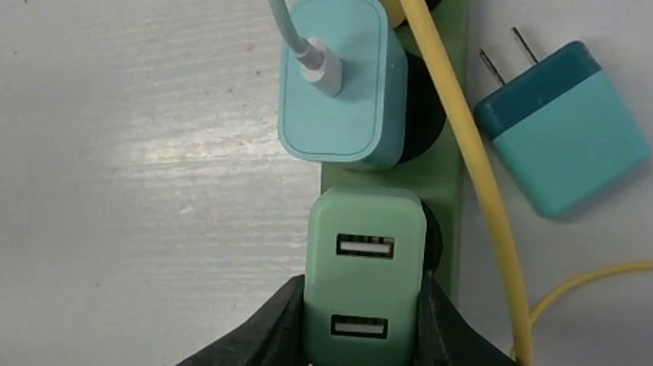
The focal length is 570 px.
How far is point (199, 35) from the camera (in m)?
0.23
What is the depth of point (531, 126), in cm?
17.9
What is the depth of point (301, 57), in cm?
12.1
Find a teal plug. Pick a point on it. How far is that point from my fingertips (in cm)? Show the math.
Where the fingertips would meet: at (361, 292), depth ≈ 14.9 cm
Teal plug: at (560, 126), depth ≈ 17.8 cm
Ahead = object depth - fingertip depth = 17.8 - 14.9 = 2.9 cm
Right of the fingertips ≈ 6.2 cm
Down from the fingertips ≈ -4.9 cm
Straight-line distance = √(ahead² + right² + down²) = √(2.9² + 6.2² + (-4.9)²) = 8.4 cm
